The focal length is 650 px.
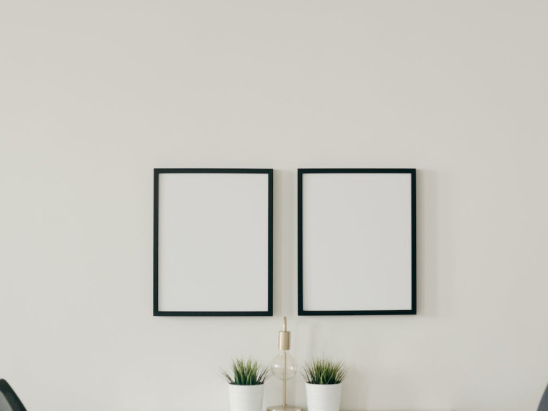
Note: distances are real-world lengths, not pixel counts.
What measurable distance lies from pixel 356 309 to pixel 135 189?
0.93 metres

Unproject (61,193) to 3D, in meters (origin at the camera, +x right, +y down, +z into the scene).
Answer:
(-0.78, -0.04, 2.41)

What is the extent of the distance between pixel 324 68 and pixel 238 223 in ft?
2.17

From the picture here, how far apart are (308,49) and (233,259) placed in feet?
2.72

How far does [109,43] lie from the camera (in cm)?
244

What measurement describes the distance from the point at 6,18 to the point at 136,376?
141cm

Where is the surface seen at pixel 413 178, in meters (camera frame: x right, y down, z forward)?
(0.51, -0.10, 2.38)

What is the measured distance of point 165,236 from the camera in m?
2.38

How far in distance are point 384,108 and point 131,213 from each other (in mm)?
1015

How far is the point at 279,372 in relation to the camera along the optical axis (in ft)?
7.44

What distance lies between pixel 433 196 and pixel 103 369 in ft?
4.48

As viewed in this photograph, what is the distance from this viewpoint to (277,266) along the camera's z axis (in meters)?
2.40

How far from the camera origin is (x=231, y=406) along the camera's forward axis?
2251 mm

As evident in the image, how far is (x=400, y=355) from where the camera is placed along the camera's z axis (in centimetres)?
238

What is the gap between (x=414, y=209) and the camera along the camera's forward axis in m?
2.37

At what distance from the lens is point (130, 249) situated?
240 centimetres

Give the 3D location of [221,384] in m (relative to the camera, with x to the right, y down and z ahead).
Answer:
(-0.19, 0.65, 2.38)

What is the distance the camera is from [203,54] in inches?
96.0
